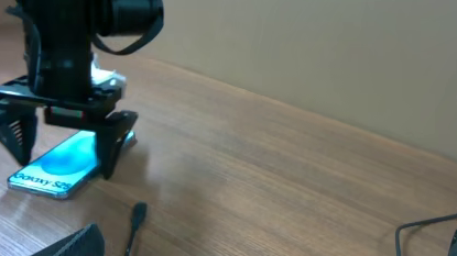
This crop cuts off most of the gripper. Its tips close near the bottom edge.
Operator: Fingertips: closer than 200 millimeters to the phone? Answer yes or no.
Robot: no
